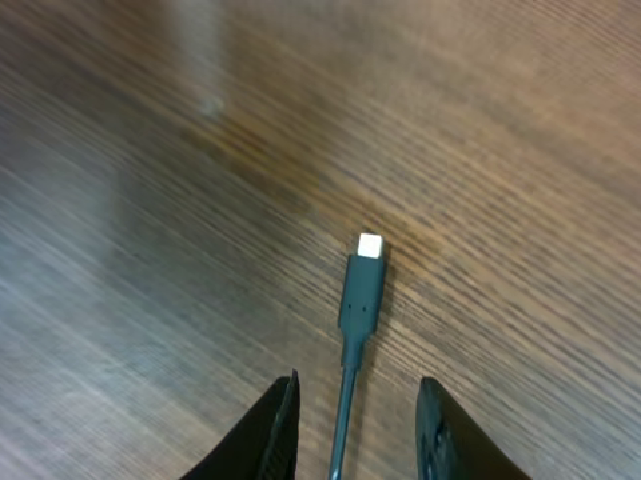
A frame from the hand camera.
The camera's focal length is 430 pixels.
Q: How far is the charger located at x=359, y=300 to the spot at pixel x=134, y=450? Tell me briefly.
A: About 9.2 centimeters, straight-line.
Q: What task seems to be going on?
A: Picking up a cable
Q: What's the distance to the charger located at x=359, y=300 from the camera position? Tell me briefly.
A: It's roughly 12.9 centimeters from the lens.
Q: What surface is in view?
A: It is a brown surface with a wood-grain look.
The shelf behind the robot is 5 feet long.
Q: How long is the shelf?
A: The shelf is 5 feet long.
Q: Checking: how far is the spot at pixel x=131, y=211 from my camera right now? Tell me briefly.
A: I'd say 14.9 centimeters.
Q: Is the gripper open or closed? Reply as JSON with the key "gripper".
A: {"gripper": "open"}
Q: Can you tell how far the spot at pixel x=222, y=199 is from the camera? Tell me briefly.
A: The depth is 14.4 centimeters.
